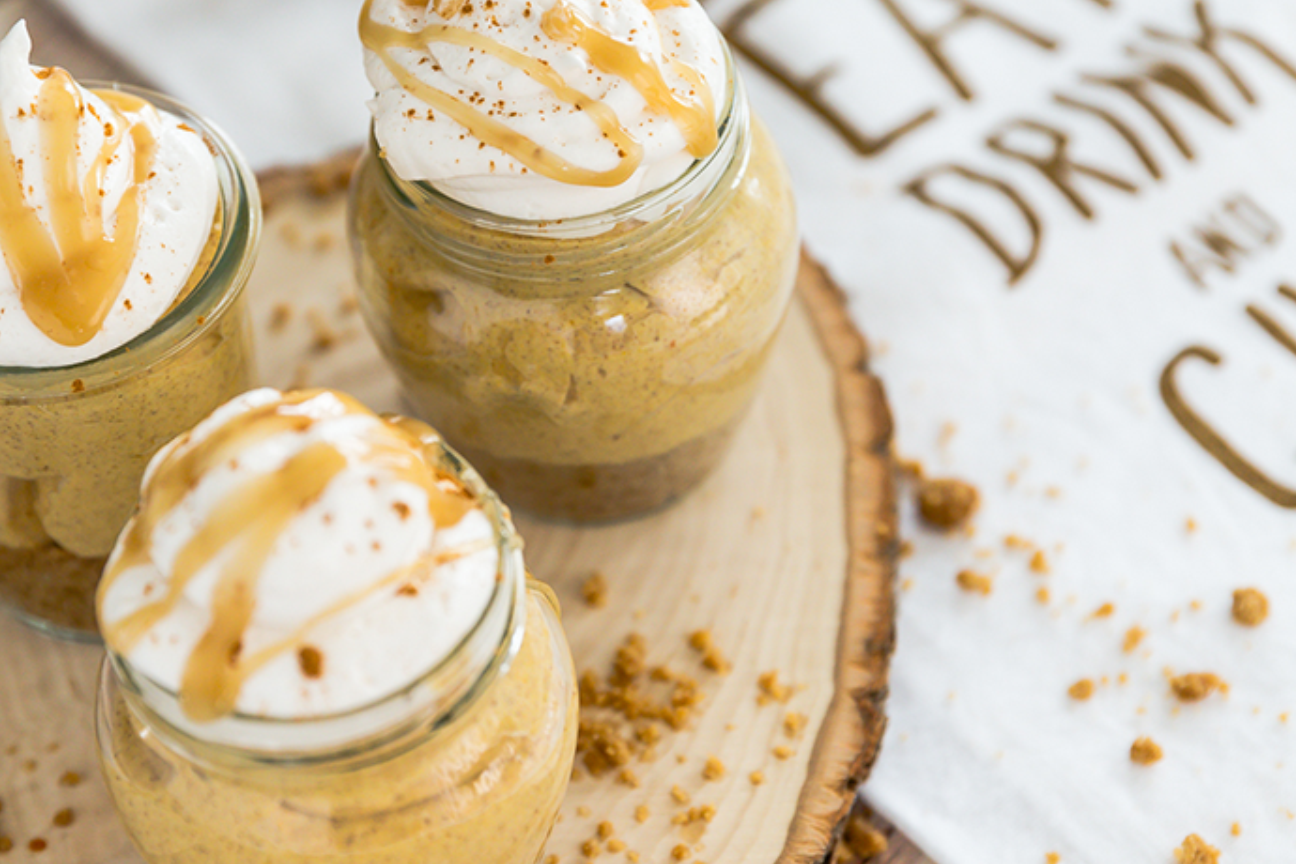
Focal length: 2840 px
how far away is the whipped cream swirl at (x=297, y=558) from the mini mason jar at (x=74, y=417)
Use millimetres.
68 mm

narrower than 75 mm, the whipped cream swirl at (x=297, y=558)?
Yes

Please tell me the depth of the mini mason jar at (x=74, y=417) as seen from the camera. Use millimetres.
452 mm

